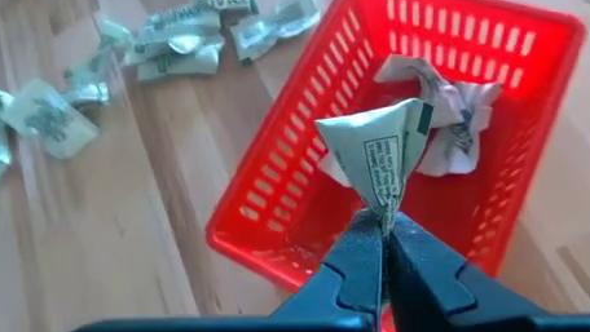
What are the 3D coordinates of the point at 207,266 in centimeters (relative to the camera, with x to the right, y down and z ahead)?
(-4.8, 5.6, 24.4)

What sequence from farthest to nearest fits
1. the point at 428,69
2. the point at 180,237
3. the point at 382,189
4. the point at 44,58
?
the point at 44,58
the point at 180,237
the point at 428,69
the point at 382,189

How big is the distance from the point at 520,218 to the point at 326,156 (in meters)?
0.105

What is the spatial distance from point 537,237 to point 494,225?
0.164 ft

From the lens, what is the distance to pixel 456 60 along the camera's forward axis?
214mm

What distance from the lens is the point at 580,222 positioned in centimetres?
18.6

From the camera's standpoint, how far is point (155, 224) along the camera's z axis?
0.263 m

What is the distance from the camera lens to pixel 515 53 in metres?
0.188

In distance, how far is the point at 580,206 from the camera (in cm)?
18.8

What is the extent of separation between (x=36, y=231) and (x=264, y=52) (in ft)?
0.611

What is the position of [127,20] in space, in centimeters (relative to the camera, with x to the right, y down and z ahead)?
(-12.5, -11.0, 33.0)

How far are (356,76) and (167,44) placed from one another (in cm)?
13.4

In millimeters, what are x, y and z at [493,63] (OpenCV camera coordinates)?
(101, -52, 202)

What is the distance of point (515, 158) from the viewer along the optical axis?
0.576ft

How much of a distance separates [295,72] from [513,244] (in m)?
0.134

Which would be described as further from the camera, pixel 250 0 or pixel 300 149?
pixel 250 0

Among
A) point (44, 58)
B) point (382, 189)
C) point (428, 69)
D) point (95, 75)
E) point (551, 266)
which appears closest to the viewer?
point (382, 189)

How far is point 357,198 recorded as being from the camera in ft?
0.733

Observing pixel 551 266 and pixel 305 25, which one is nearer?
pixel 551 266

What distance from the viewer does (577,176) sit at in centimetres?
19.2

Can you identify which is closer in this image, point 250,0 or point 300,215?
point 300,215

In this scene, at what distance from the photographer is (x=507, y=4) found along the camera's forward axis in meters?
0.172

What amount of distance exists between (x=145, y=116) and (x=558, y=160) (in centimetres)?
25.3
